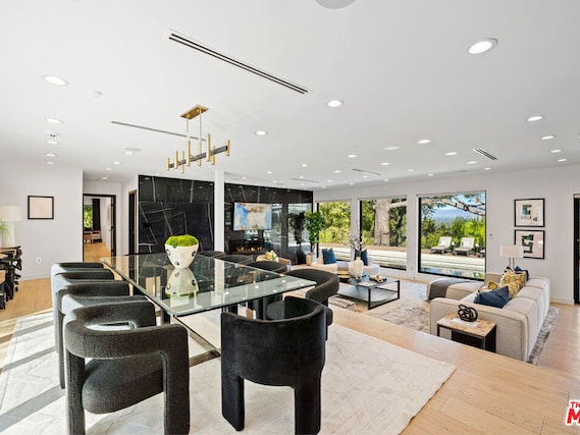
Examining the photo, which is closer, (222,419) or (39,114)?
(222,419)

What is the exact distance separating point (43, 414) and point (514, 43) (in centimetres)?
390

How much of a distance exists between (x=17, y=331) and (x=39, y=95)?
2818 mm

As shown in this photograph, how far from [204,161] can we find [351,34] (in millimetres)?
4243

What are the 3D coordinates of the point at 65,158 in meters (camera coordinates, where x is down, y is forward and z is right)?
(-1.10, 5.44, -4.16)

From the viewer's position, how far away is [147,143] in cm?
422

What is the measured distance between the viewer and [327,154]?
16.0 ft

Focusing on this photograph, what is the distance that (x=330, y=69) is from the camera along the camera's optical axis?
2.15 meters

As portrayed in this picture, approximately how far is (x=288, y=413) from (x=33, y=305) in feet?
15.7

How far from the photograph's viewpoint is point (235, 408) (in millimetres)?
1812

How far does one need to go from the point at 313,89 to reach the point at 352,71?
15.4 inches

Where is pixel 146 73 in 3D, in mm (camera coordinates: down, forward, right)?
(-1088, 2221, -1088)

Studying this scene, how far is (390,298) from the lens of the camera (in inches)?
230

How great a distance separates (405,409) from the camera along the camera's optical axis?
202 centimetres

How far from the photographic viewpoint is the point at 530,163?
552cm

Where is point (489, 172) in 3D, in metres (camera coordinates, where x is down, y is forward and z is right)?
(-1.01, 6.63, 4.48)

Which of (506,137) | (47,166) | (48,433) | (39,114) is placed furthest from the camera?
(47,166)

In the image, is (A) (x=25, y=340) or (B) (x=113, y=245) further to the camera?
(B) (x=113, y=245)

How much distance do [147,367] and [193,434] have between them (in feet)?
1.67

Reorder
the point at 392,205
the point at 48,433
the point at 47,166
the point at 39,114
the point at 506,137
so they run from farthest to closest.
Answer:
the point at 392,205 → the point at 47,166 → the point at 506,137 → the point at 39,114 → the point at 48,433

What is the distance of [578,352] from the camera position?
3701 millimetres

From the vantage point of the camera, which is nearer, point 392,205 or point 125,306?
point 125,306

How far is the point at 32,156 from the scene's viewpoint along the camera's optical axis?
529cm
